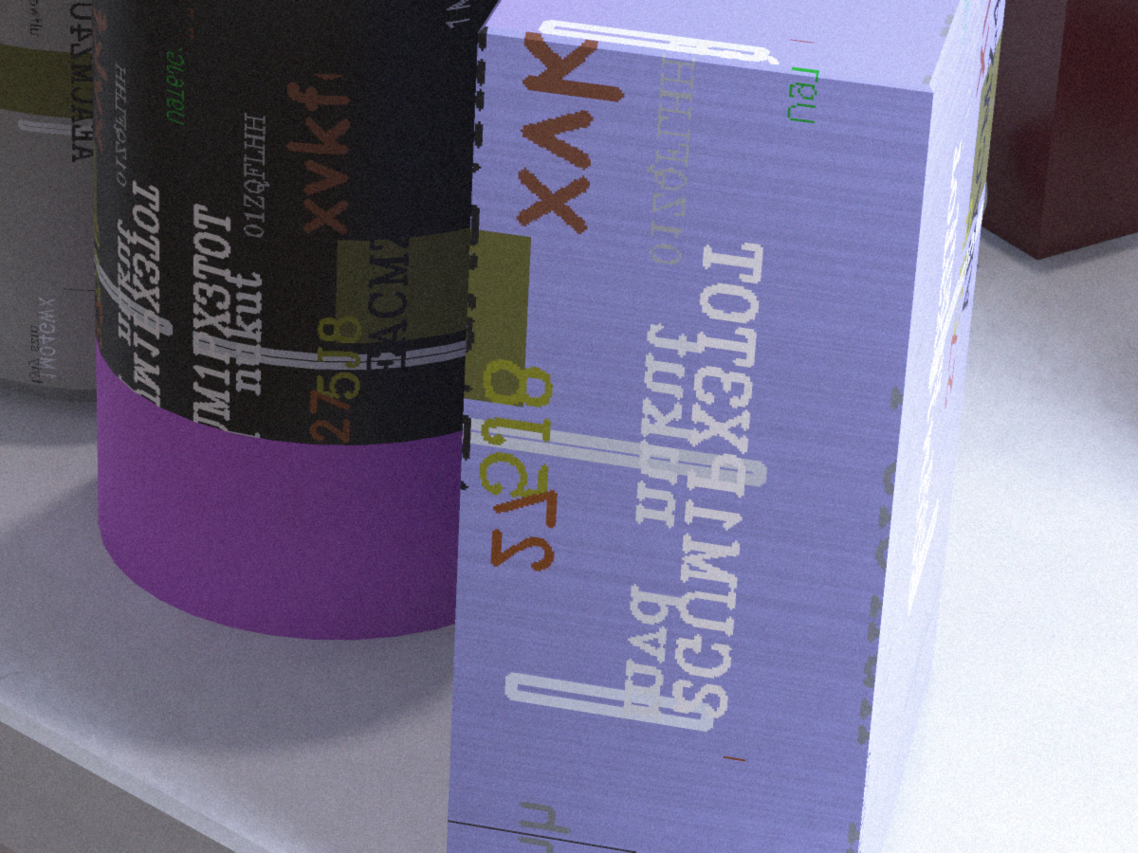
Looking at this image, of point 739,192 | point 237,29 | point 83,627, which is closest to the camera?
point 739,192

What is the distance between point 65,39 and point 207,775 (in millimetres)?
152

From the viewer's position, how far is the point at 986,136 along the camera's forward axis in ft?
2.139

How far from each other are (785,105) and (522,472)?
0.074 meters

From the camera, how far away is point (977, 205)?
2.145ft

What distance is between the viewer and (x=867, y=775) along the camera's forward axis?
0.606 meters

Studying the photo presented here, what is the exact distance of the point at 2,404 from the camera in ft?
2.559

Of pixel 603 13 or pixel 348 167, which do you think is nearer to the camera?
pixel 603 13

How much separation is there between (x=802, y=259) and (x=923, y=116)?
0.029 metres

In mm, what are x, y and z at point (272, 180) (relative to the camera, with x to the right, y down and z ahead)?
(-50, -41, 666)

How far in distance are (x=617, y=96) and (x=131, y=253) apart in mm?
156

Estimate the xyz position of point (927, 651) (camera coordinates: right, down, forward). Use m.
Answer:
(0.063, 0.039, 0.692)

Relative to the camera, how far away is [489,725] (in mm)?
615

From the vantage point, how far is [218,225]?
0.674m

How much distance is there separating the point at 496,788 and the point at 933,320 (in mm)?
100

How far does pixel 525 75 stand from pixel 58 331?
0.751 ft

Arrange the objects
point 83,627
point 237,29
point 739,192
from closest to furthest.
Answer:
point 739,192
point 237,29
point 83,627

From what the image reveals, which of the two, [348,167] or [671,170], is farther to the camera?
[348,167]

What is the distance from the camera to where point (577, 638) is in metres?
0.604

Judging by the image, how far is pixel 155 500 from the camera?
27.91 inches

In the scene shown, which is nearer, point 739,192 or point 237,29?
point 739,192

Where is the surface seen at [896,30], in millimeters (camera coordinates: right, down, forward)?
(47, -57, 566)

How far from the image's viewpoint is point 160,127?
67.2 cm
